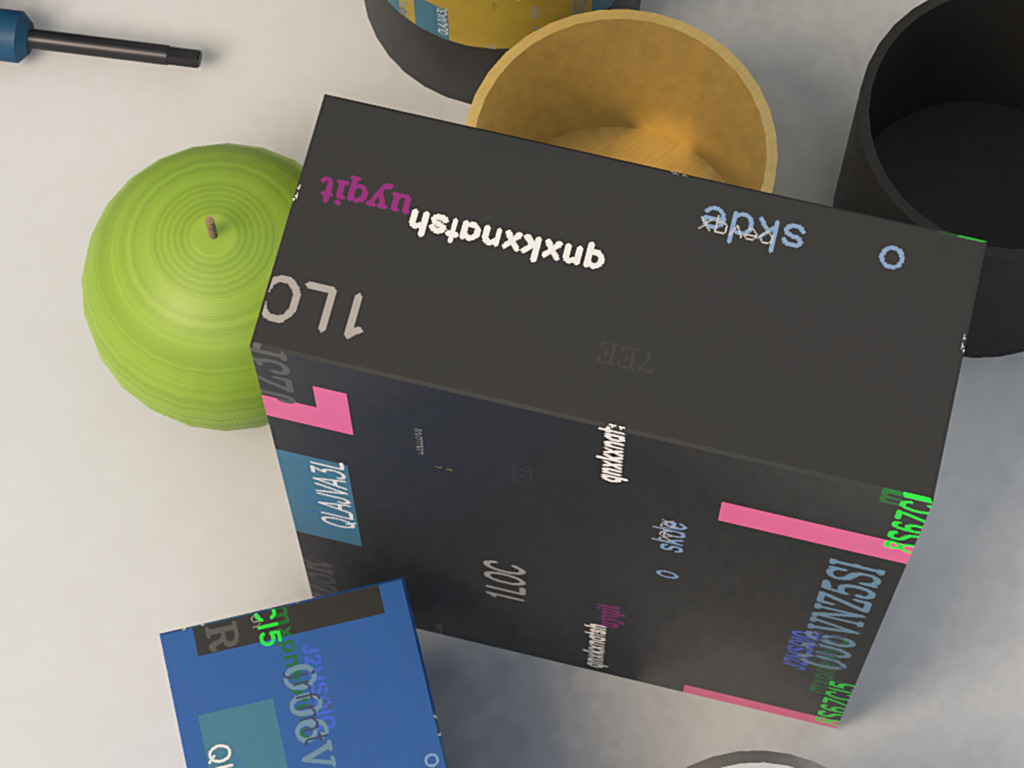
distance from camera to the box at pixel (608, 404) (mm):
639
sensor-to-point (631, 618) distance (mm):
774
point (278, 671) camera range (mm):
754
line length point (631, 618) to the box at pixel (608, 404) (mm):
147
